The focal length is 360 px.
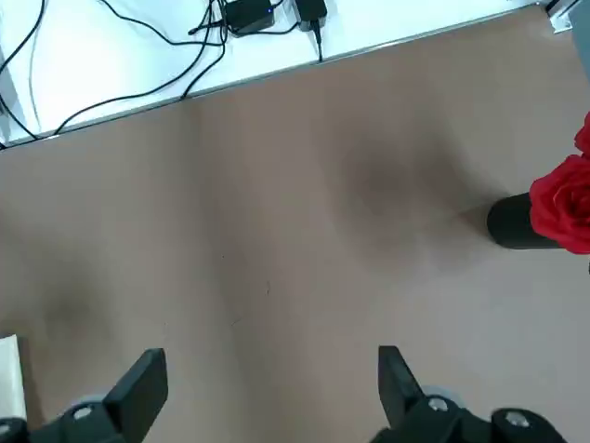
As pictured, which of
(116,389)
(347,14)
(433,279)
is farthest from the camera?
(347,14)

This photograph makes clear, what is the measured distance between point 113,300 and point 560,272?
31.68 inches

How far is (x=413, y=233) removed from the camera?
2.131ft

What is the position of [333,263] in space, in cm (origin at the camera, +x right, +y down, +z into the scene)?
(6.8, 7.6, 64.5)

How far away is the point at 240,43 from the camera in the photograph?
68.6cm

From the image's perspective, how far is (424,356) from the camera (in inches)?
24.78

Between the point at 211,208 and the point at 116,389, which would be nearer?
the point at 116,389

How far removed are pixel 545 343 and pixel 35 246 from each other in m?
0.931

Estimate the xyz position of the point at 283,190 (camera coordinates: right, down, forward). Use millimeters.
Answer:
(-20, -57, 657)

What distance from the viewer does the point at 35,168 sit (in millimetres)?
661

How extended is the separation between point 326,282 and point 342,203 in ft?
0.476

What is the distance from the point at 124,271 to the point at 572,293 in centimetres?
80.5

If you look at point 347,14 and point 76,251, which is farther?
point 347,14

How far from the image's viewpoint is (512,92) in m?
0.674

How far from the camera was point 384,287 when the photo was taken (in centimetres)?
64.1

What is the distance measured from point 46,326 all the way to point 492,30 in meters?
0.991

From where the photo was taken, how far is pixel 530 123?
0.668m

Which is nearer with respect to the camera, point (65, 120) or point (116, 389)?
point (116, 389)

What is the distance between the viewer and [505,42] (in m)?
0.683

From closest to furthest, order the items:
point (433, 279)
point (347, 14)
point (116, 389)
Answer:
point (116, 389)
point (433, 279)
point (347, 14)

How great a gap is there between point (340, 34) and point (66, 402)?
0.832m

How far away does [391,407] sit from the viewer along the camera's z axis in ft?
0.386

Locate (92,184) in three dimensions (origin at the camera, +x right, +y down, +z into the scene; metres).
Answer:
(-0.372, -0.067, 0.658)
